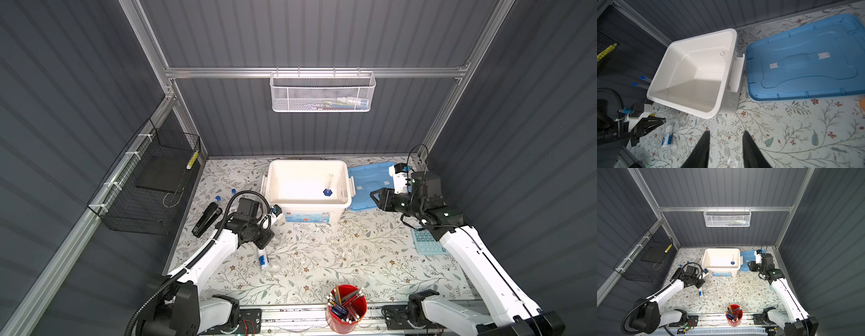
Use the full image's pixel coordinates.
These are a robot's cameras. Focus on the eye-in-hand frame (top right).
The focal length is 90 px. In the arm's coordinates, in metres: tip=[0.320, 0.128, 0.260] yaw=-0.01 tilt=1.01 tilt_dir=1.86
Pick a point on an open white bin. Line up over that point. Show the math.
Open white bin: pixel (670, 65)
Going straight down, the gripper lands at: (759, 133)
Error right in the picture ≈ -0.317 m
Error up in the picture ≈ 0.251 m
Picture right, in the arm's axes = (cos(yaw), sin(yaw)) = (cos(-0.01), sin(-0.01)) = (1.000, -0.010)
Picture up, in the arm's axes = (-sin(yaw), cos(yaw)) = (0.010, 1.000)
Move = error right · picture right + error up · picture up = -0.317 · (1.000, -0.010) + 0.251 · (0.010, 1.000) = (-0.314, 0.254) m
Target = tip + move = (0.320, 0.128) + (-0.314, 0.254) = (0.006, 0.382) m
Distance to move = √((-0.314)² + 0.254²) = 0.404 m
Lined up before the move (within 0.02 m)? 0.404 ≥ 0.02, so no
